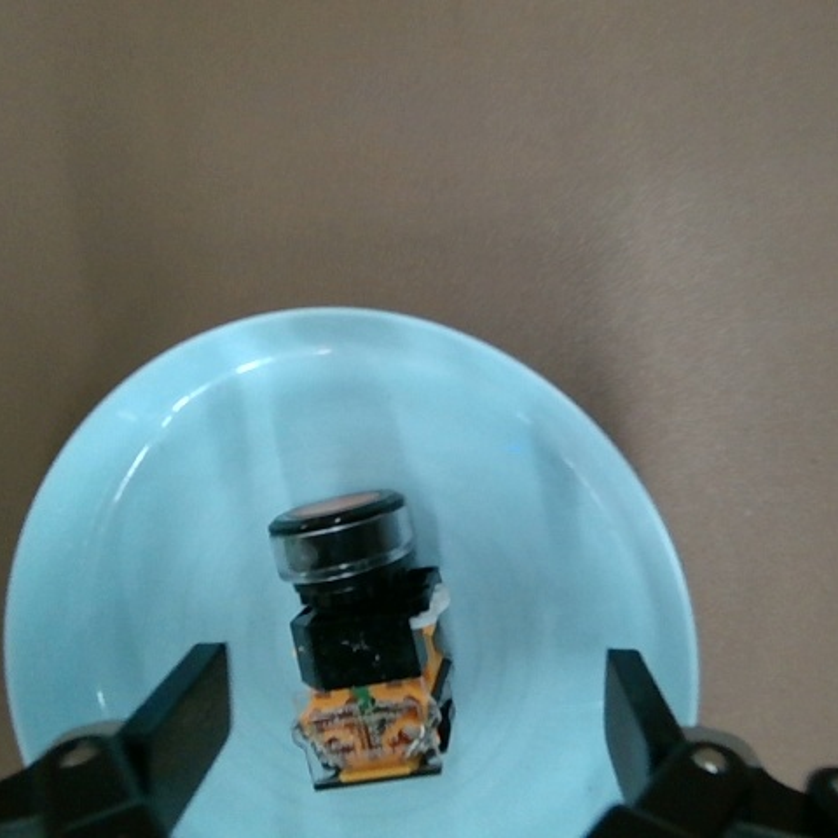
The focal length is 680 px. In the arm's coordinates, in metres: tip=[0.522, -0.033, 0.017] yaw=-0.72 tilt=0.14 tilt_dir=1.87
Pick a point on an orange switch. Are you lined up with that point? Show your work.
Orange switch: at (357, 638)
Where the gripper would land: (424, 667)
Offset right in the image ~ -0.015 m
Offset up in the image ~ 0.008 m
Image right, in the arm's axes = (cos(yaw), sin(yaw)) = (cos(-0.72), sin(-0.72)) = (0.752, -0.659)
Image up, in the arm's axes = (-sin(yaw), cos(yaw)) = (0.659, 0.752)
Move = offset right * image right + offset up * image up = -0.015 * (0.752, -0.659) + 0.008 * (0.659, 0.752) = (-0.006, 0.016) m
New position = tip + move = (0.522, -0.033) + (-0.006, 0.016) = (0.516, -0.017) m
Distance to move = sqrt((-0.006)**2 + 0.016**2) = 0.017 m
Lined up (within 0.02 m)? 0.017 < 0.02, so yes
